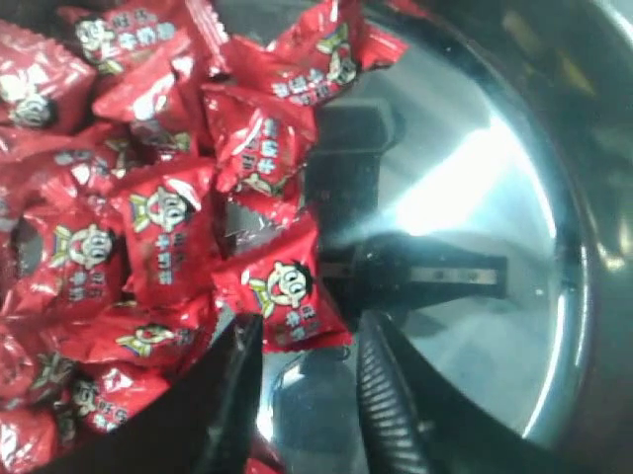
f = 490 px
| fingers-to-red candy at <45, 81> vertical offset, gripper frame | Up 62 millimeters. |
| the red candy at <45, 81> offset from gripper (L/R) | Left 61 millimeters. |
| the red candy at <45, 81> depth along approach from fingertips | 17 millimeters. |
